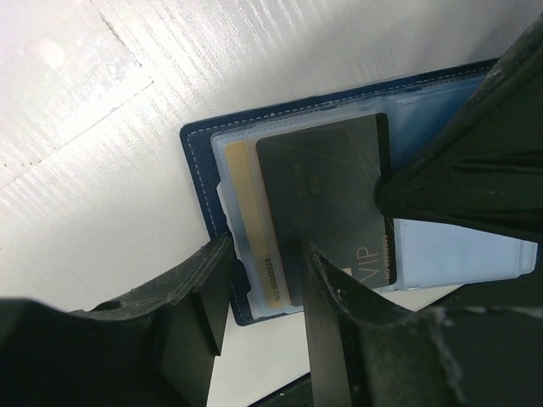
distance camera point (230, 390)
Report lengths in centimetres. Roughly is fine. Reply in plain English. Roughly 19 centimeters from the viewpoint.
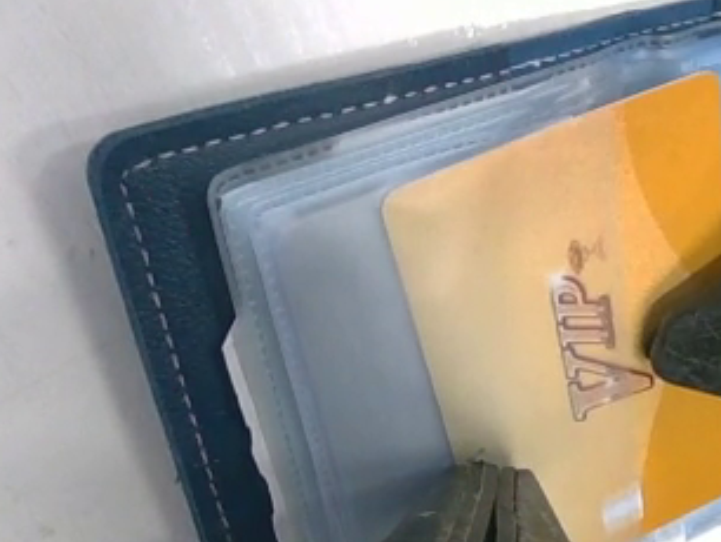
distance camera point (540, 210)
Report lengths in centimetres. Roughly is fine. Reply in plain English. Roughly 14 centimeters from the viewpoint.
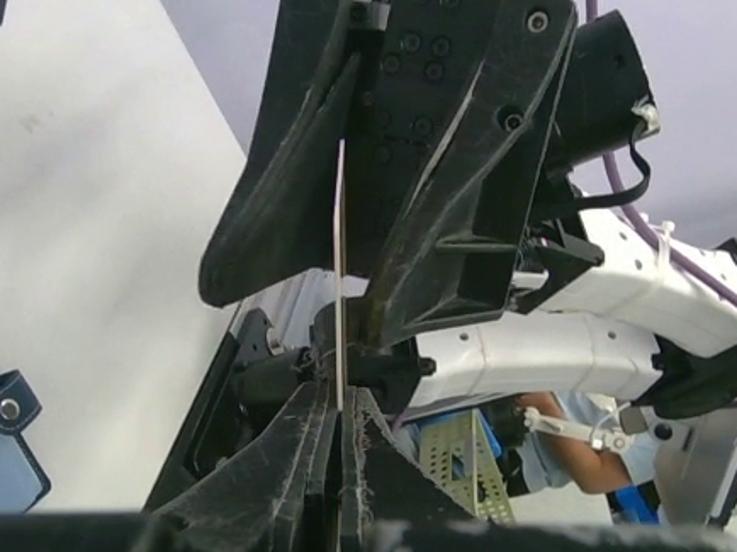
distance camera point (87, 67)
Report lengths in centimetres. Roughly is fine. Reply in plain English. Roughly 48 centimeters from the viewpoint.
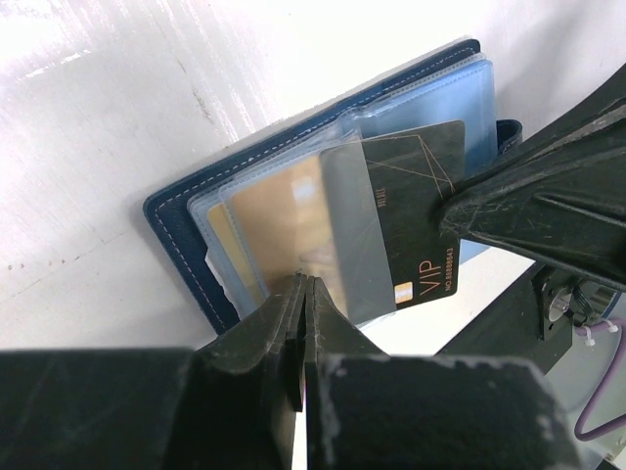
distance camera point (328, 378)
Report lengths in centimetres. Roughly is fine. Reply in plain English. Roughly 3 centimeters from the viewpoint.
